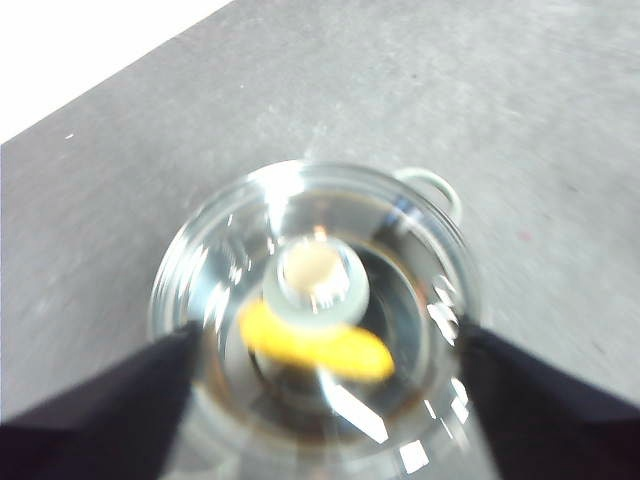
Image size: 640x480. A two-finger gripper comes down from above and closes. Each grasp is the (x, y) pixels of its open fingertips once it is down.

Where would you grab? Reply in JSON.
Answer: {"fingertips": [[432, 198], [450, 180]]}

